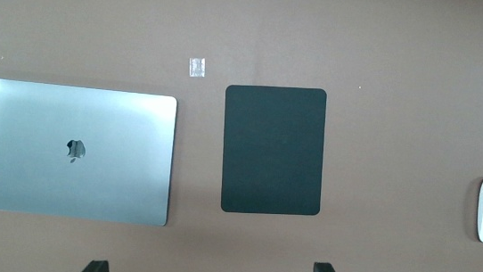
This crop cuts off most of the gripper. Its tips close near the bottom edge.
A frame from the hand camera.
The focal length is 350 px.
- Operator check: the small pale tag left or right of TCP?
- Left.
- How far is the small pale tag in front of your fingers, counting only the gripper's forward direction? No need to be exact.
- About 0.41 m.
